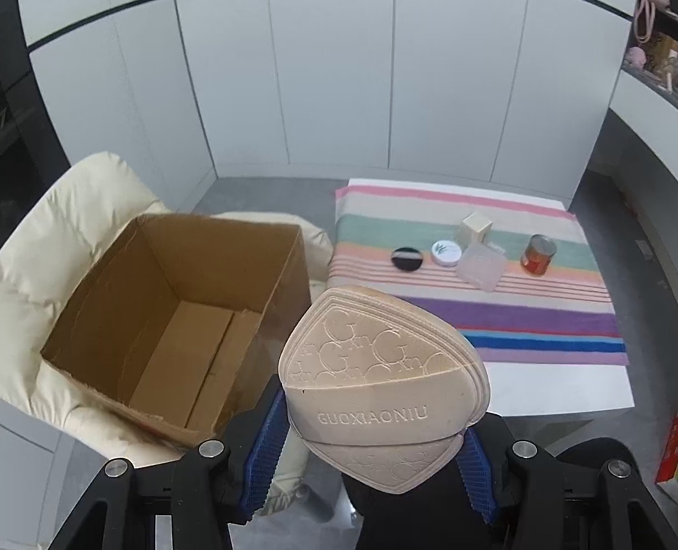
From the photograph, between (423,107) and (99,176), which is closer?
(99,176)

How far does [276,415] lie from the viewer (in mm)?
96

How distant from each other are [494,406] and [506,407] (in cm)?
1.9

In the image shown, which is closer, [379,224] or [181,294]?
[181,294]

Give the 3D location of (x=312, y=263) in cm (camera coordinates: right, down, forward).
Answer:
(-4.9, -2.2, 61.7)

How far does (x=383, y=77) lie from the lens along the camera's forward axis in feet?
3.80

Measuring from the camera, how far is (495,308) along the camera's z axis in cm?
52.9

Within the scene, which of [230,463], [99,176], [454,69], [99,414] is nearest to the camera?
[230,463]

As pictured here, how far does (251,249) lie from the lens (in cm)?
47.2

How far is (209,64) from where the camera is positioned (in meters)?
1.21

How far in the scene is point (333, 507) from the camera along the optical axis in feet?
2.30

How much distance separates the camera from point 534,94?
103.4cm

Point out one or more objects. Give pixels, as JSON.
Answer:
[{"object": "cream padded chair", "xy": [31, 284]}]

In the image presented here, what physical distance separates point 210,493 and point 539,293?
62.3 centimetres

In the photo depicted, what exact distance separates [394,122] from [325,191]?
1.452 ft

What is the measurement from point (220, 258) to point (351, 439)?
45.6 centimetres

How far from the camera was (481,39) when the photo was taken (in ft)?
3.08

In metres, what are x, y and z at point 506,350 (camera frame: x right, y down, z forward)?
(0.261, 0.116, 0.477)
